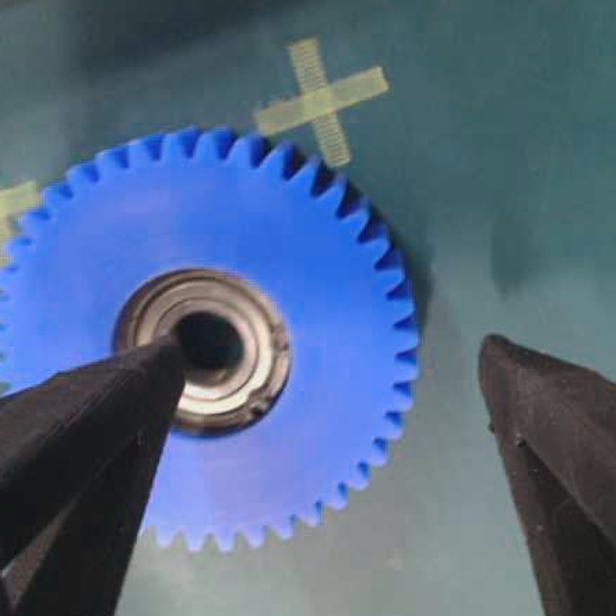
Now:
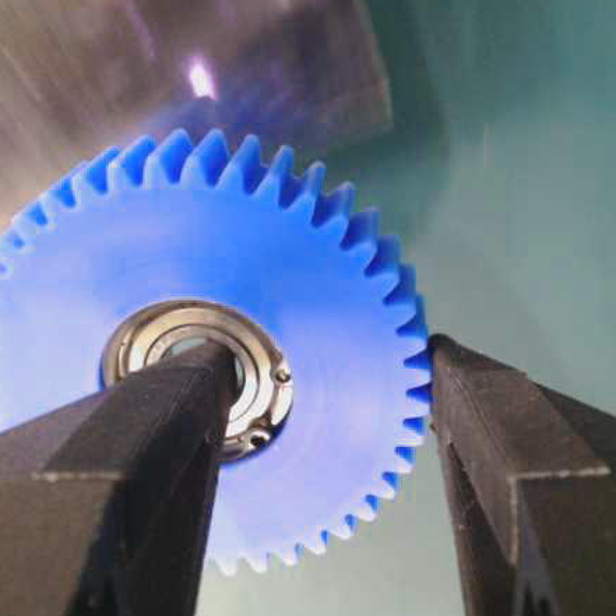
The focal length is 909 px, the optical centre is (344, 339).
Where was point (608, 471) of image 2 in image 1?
on the gripper
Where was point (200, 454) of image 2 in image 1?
on the gripper
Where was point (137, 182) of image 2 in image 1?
moved
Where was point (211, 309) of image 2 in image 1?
moved
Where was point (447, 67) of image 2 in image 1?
out of view
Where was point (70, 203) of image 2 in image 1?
moved
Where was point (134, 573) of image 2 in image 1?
on the gripper
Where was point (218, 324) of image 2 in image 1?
moved
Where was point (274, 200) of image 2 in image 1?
moved
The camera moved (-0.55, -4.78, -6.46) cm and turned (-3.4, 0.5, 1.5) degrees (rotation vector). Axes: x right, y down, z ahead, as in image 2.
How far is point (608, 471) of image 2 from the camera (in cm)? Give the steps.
Same point in image 1: it moves with the camera, so can't triangulate
Estimated depth ≈ 9.2 cm
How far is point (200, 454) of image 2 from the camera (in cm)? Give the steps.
Same point in image 1: it moves with the camera, so can't triangulate
Estimated depth ≈ 13.2 cm
